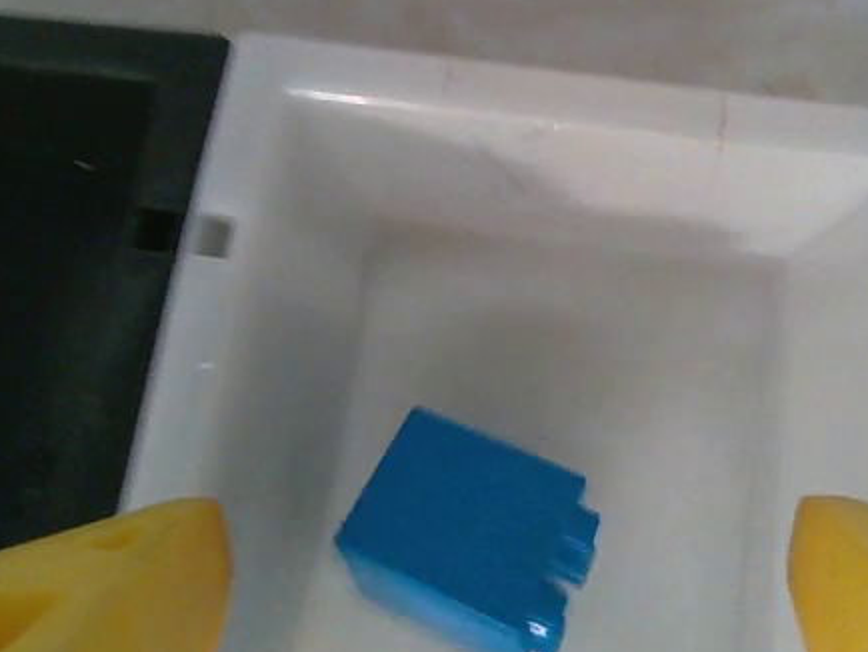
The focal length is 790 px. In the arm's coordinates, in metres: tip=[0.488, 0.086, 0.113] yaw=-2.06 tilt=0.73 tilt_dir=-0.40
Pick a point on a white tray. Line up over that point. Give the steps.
White tray: pixel (699, 297)
Spot straight below the gripper: (536, 507)
Offset right in the image ~ 0.038 m
Offset up in the image ~ 0.046 m
Image right, in the arm's axes = (cos(yaw), sin(yaw)) = (cos(-2.06), sin(-2.06)) = (-0.470, -0.883)
Image up, in the arm's axes = (-sin(yaw), cos(yaw)) = (0.883, -0.470)
Move = offset right * image right + offset up * image up = 0.038 * (-0.470, -0.883) + 0.046 * (0.883, -0.470) = (0.023, -0.055) m
New position = tip + move = (0.488, 0.086) + (0.023, -0.055) = (0.511, 0.031) m
Length of the move = sqrt(0.023**2 + (-0.055)**2) = 0.060 m
Lined up before the move (within 0.02 m)? 0.060 >= 0.02, so no
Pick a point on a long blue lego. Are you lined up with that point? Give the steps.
Long blue lego: pixel (463, 533)
Spot straight below the gripper: (536, 507)
Offset right in the image ~ -0.015 m
Offset up in the image ~ -0.004 m
Image right, in the arm's axes = (cos(yaw), sin(yaw)) = (cos(-2.06), sin(-2.06)) = (-0.470, -0.883)
Image up, in the arm's axes = (-sin(yaw), cos(yaw)) = (0.883, -0.470)
Move = offset right * image right + offset up * image up = -0.015 * (-0.470, -0.883) + (-0.004) * (0.883, -0.470) = (0.004, 0.015) m
New position = tip + move = (0.488, 0.086) + (0.004, 0.015) = (0.492, 0.101) m
Length of the move = sqrt(0.004**2 + 0.015**2) = 0.016 m
Lined up (within 0.02 m)? 0.016 < 0.02, so yes
